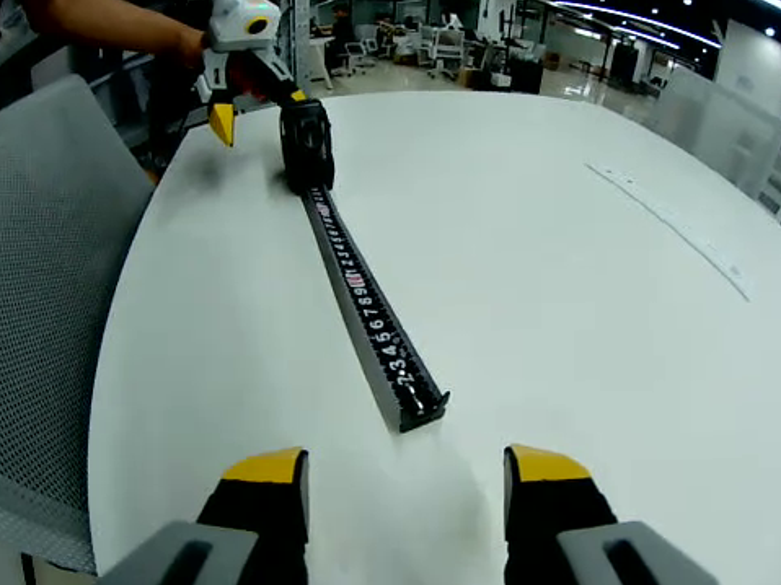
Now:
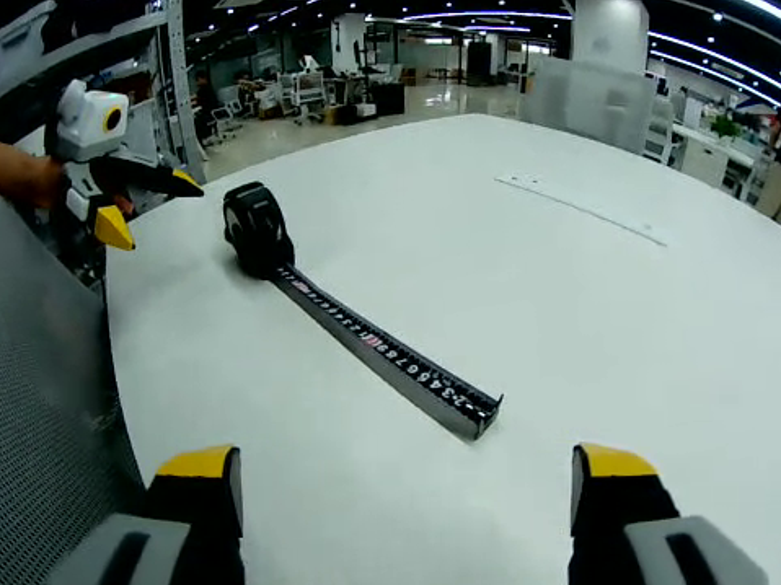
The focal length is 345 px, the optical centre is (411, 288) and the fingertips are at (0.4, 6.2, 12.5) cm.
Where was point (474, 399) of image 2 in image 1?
[420, 384]
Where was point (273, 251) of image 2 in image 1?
[311, 169]
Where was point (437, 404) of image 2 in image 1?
[378, 374]
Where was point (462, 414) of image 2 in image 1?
[395, 397]
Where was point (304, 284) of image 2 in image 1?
[327, 208]
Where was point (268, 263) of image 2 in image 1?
[303, 179]
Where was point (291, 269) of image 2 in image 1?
[324, 191]
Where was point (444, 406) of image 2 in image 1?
[383, 379]
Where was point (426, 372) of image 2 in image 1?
[388, 332]
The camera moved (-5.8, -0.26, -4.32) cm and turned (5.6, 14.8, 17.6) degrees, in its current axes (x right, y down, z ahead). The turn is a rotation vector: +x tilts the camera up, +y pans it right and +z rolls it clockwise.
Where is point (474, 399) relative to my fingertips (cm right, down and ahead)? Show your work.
In image 1: (420, 384)
Lens distortion: small
With the camera's turn undone = (420, 384) rotated by (-5.6, -14.8, -17.6) degrees = (366, 429)
Shift in x = 366 − 474 = -108 px
Pixels from centre = 366 − 411 = -45 px
Depth = (focal length × move right − pixels from centre × move ahead) ÷ shift = (345 × (-5.8) − (-45) × (-4.32)) ÷ (-108) = (-2001 − 194.4) ÷ (-108) = -2195.4 ÷ (-108) = 20.3 cm
Right of the camera ≈ 3.9 cm
Down from the camera ≈ 6.9 cm
Offset = (right, down, depth) − fingertips = (3.9, 6.9, 20.3) − (0.4, 6.2, 12.5) = (3.5, 0.7, 7.8) cm
Would the fingertips close on that exact spot? no
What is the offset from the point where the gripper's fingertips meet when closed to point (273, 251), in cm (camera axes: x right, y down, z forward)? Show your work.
In image 1: (311, 169)
Lens distortion: small
With the camera's turn undone = (311, 169) rotated by (-5.6, -14.8, -17.6) degrees = (178, 246)
Shift in x = 178 − 273 = -95 px
Pixels from centre = 178 − 411 = -233 px
Depth = (focal length × move right − pixels from centre × move ahead) ÷ shift = (345 × (-5.8) − (-233) × (-4.32)) ÷ (-95) = (-2001 − 1006.56) ÷ (-95) = -3007.56 ÷ (-95) = 31.7 cm
Right of the camera ≈ -13.5 cm
Down from the camera ≈ -3.6 cm
Offset = (right, down, depth) − fingertips = (-13.5, -3.6, 31.7) − (0.4, 6.2, 12.5) = (-13.9, -9.8, 19.2) cm
Would the fingertips close on that exact spot? no
